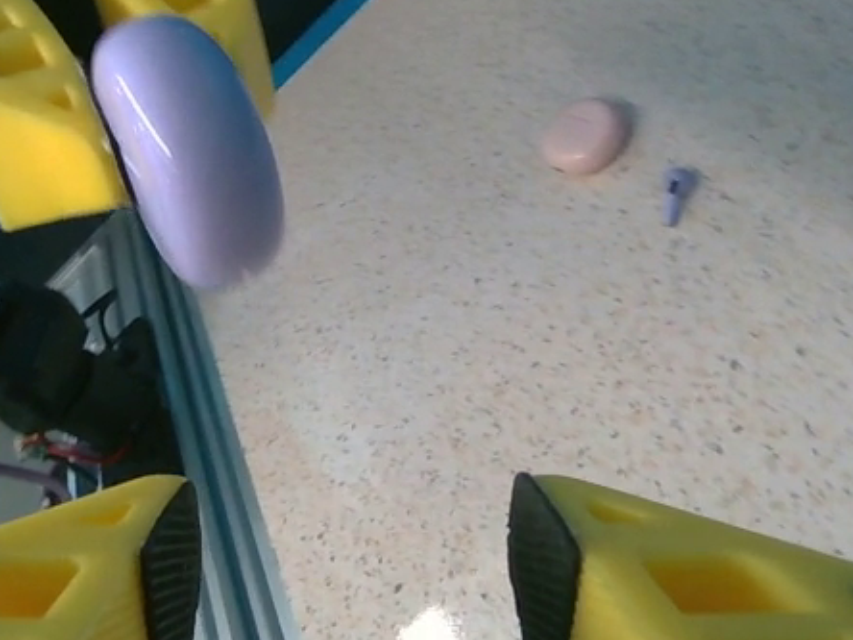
Question: Between the lilac earbud at (677, 195) and the image centre, which has the smaller pixel x-coordinate, the object or the centre?
Answer: The centre.

Question: Would pushing the lilac earbud at (677, 195) toward the gripper mean moving it leftward in the camera's view?
Answer: Yes.

Question: Would taping a card over the left half of the image leave the pink case at (584, 135) mostly uncovered?
Answer: Yes.

Question: If the image were cropped to keep only x < width / 2, would the pink case at (584, 135) be cut out?
Answer: Yes.

